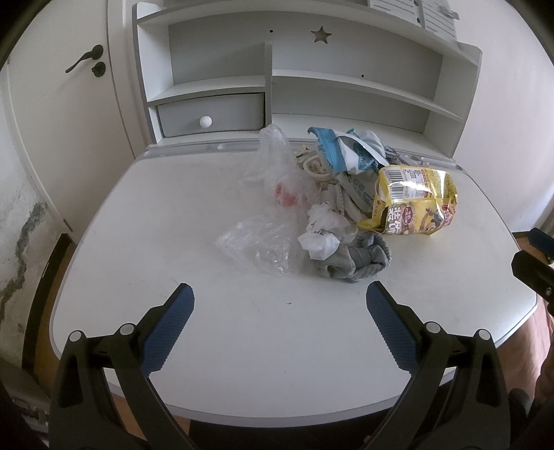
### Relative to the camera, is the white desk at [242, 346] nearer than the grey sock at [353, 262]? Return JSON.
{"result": true}

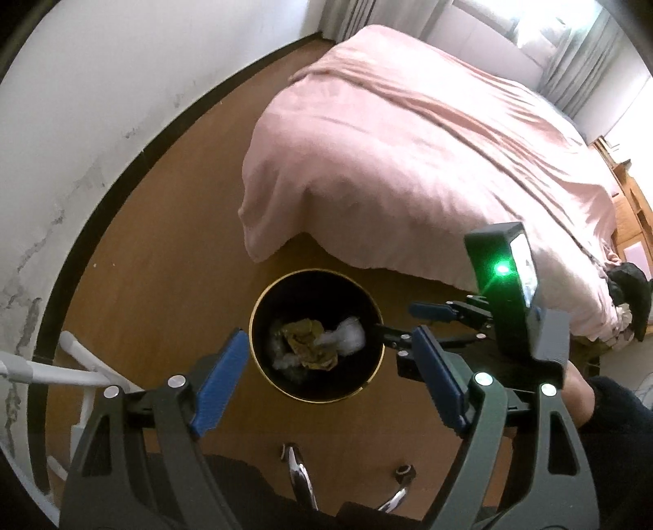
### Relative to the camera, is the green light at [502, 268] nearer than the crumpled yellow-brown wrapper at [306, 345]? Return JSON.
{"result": true}

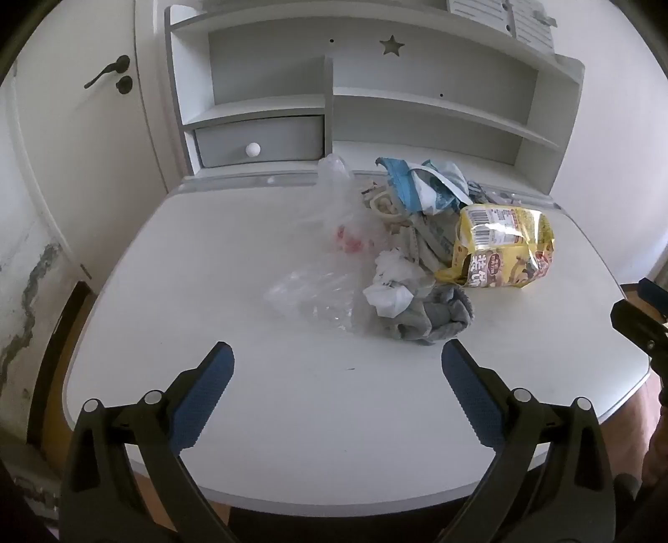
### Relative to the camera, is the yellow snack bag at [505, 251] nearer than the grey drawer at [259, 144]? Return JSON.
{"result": true}

